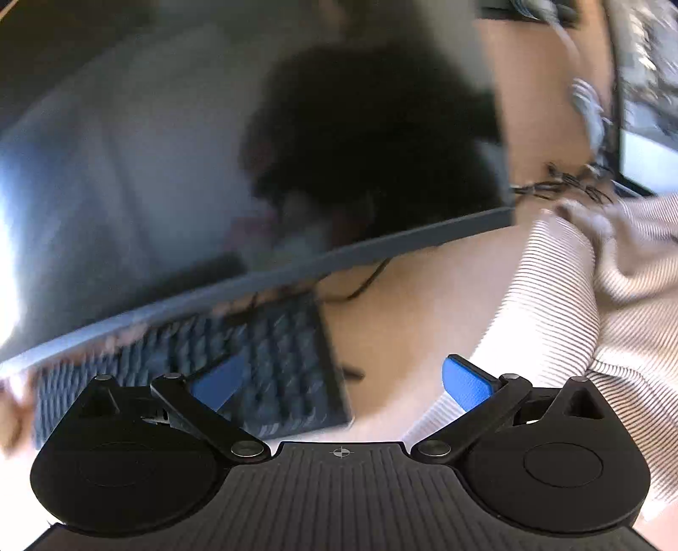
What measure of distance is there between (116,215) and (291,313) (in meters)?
0.187

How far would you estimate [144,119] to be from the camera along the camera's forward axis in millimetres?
185

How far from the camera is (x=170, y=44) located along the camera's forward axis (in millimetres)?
159

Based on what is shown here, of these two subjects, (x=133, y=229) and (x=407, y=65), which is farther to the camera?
(x=133, y=229)

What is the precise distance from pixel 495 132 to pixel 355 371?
23.6 cm

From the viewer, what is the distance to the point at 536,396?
8.0cm

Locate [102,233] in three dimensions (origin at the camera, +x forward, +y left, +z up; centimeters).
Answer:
(22.1, 23.1, 4.0)

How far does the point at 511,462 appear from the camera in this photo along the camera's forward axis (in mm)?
48

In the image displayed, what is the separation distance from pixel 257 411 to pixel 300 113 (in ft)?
0.744

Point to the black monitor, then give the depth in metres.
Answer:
(212,170), 0.215 metres

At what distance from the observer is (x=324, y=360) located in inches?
9.56

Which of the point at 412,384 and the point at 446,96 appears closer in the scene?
the point at 446,96

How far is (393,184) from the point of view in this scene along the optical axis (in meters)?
0.235

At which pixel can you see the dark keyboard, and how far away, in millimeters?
(270, 360), 242 millimeters

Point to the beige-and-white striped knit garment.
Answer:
(593, 305)

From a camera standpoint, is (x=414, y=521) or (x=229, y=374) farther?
(x=229, y=374)

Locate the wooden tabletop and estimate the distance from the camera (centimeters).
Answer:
[424,297], 31.9 centimeters

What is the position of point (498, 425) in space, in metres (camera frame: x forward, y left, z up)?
(0.066, -0.038, -0.038)

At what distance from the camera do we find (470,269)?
33.7 centimetres

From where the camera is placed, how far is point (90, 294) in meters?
0.245

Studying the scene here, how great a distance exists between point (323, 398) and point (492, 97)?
27.4cm
